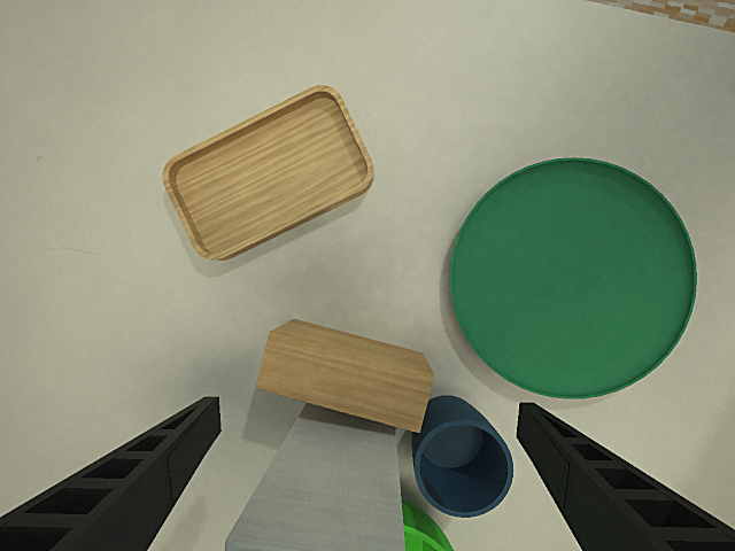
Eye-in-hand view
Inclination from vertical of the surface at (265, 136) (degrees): 90
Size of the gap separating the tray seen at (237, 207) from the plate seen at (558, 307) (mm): 58
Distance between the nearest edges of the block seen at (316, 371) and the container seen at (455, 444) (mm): 5
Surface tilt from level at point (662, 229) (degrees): 23
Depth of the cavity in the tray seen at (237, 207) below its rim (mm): 8
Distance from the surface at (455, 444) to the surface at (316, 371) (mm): 98
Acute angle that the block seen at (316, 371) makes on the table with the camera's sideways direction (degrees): 14
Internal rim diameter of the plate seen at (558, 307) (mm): 133
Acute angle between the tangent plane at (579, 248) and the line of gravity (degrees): 90
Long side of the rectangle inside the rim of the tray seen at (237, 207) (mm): 109
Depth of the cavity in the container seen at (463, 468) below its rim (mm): 35
